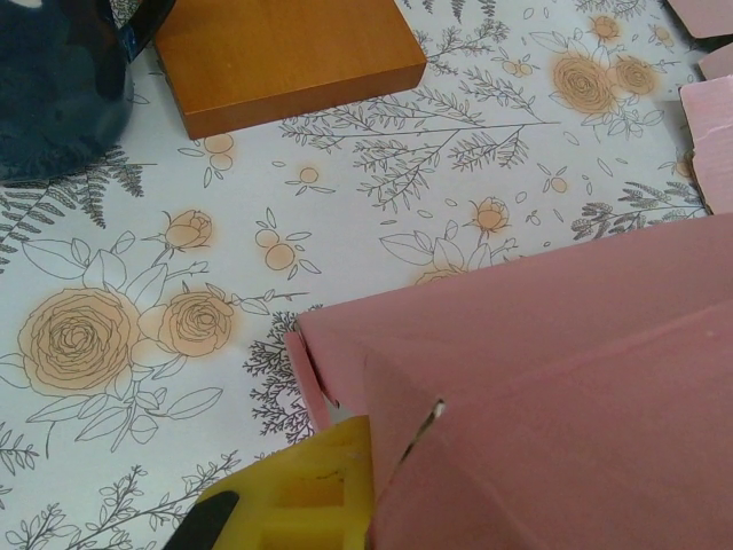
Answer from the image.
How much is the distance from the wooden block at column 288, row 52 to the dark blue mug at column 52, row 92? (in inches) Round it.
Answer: 4in
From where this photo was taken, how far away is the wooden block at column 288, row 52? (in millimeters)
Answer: 205mm
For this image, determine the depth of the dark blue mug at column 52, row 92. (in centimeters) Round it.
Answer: 14cm
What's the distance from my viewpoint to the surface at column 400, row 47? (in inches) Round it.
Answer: 9in
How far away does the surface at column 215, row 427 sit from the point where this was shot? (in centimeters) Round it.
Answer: 16cm
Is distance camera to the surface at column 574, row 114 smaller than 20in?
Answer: yep
